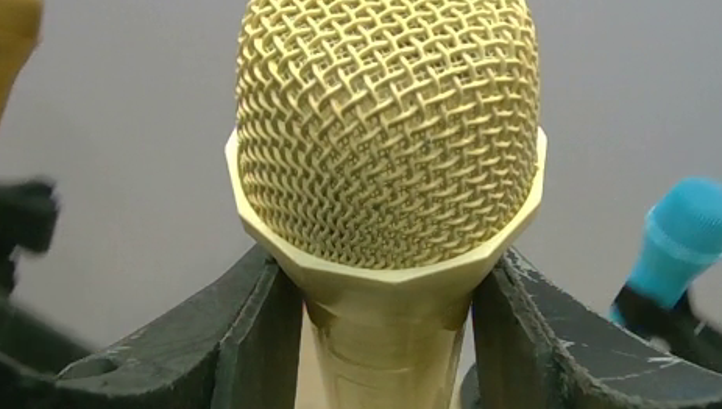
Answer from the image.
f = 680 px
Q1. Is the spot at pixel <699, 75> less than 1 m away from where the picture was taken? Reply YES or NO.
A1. YES

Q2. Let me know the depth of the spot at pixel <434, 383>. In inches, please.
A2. 5.0 in

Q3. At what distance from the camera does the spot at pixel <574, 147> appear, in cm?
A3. 64.6 cm

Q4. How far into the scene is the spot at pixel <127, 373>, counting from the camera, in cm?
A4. 7.4 cm

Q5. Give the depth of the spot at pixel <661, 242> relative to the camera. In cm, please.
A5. 39.9 cm

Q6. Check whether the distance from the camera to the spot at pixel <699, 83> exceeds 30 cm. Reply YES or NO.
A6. YES

